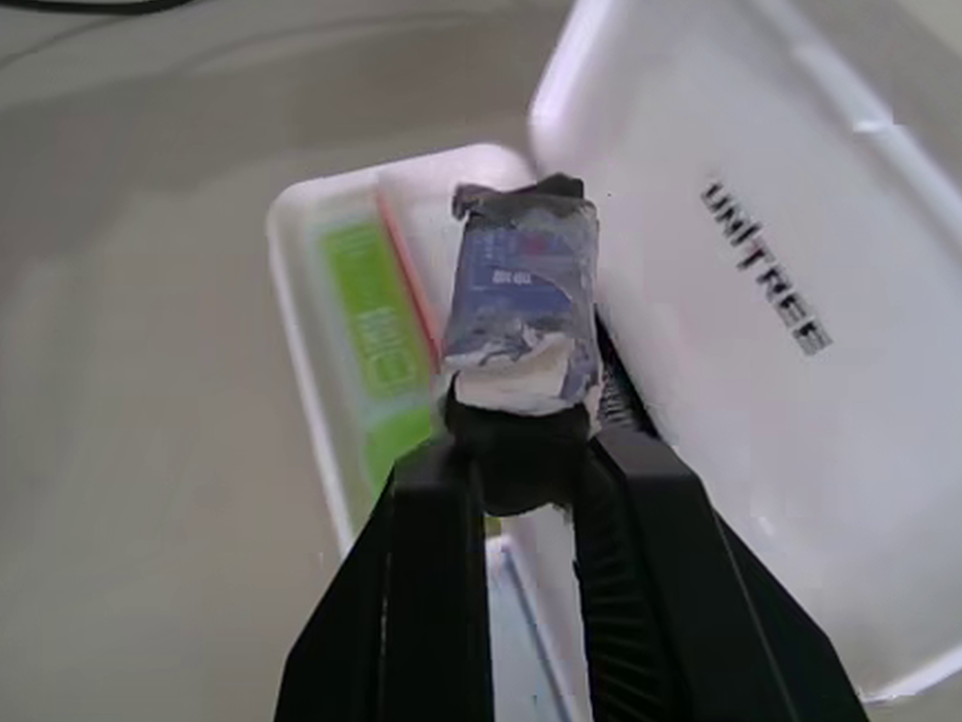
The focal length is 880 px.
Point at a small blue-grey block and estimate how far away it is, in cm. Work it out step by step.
Position in the image: (519, 288)
Opposite edges: (453, 302), (593, 298)
Size in the image = sqrt((593 - 453)^2 + (302 - 298)^2) = 140 px
Actual size: about 1.6 cm
Depth = focal length * actual size / size in the image = 880 * 1.6 / 140 = 10.1 cm
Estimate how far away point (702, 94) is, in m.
0.21
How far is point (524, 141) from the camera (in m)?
0.32
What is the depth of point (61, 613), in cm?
22.5
